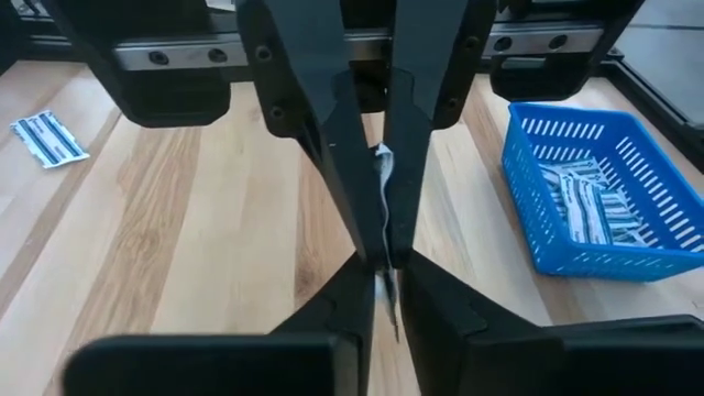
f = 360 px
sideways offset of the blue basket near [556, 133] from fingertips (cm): right by 17.5
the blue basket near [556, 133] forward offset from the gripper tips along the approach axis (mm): 228
